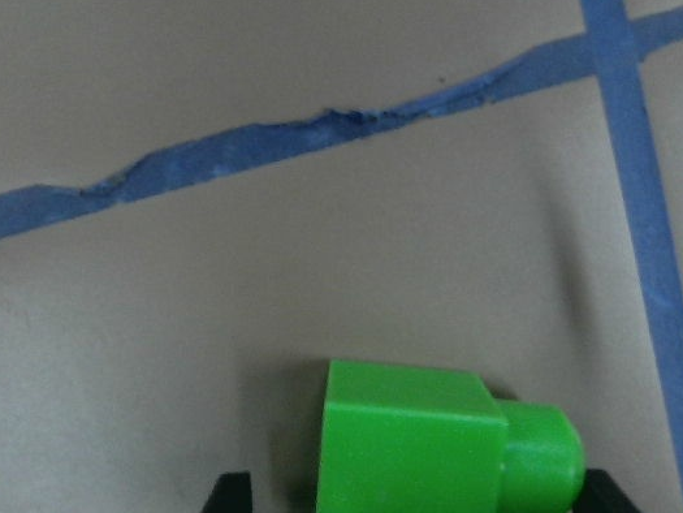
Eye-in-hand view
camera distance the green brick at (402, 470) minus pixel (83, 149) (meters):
-0.026
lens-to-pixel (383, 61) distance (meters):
0.144
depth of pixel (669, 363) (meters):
0.152
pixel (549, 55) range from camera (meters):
0.143
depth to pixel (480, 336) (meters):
0.152
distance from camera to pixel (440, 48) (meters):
0.144
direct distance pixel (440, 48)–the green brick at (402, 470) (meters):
0.096
